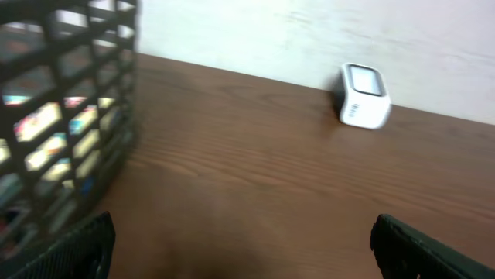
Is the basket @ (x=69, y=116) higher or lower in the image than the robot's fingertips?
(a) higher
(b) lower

a

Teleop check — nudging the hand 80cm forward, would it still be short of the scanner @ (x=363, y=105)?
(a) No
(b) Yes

a

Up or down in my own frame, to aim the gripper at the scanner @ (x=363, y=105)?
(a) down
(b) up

a

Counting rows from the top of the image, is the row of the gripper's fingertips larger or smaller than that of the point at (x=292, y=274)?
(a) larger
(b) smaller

b

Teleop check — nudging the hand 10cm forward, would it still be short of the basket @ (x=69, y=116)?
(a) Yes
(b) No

b

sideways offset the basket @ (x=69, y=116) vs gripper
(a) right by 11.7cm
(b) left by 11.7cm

b

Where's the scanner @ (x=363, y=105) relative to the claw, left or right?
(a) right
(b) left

a

